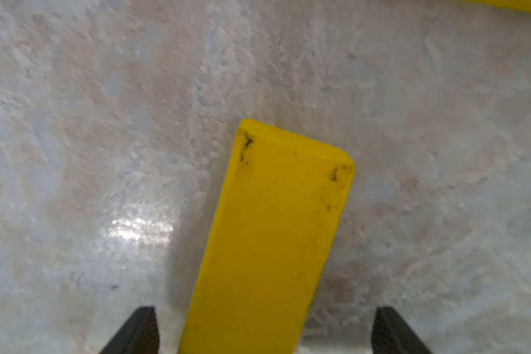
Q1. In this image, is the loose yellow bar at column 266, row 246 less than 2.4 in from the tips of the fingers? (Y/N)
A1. Y.

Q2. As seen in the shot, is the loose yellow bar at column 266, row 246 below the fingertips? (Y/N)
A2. N.

